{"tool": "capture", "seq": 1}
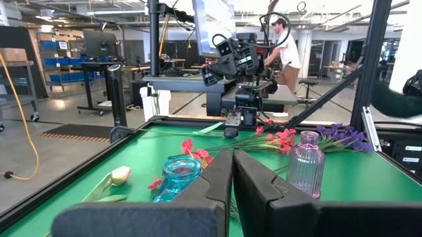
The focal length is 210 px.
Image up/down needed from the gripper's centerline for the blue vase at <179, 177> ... down
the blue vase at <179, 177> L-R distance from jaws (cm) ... 5 left
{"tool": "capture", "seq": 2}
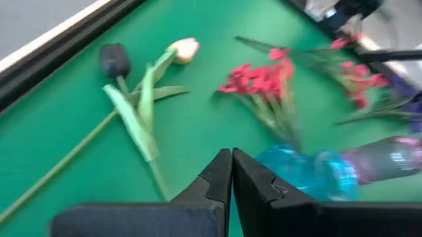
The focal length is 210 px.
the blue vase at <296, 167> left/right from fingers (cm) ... 7 right
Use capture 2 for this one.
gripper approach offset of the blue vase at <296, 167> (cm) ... 7
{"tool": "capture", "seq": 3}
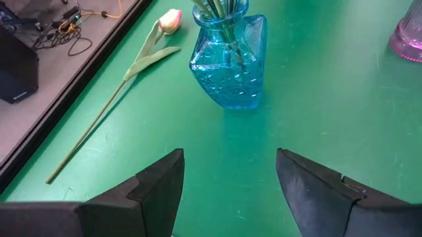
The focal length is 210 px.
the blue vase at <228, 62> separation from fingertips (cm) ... 10
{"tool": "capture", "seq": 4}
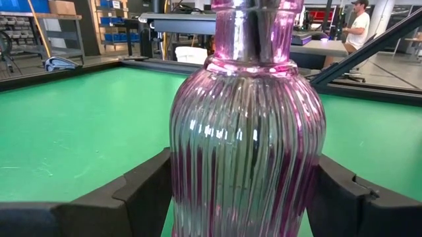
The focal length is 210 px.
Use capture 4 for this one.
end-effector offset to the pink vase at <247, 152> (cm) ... 0 right, 2 up and 3 back
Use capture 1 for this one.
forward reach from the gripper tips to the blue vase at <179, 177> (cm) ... 12
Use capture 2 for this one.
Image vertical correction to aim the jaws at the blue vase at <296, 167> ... down
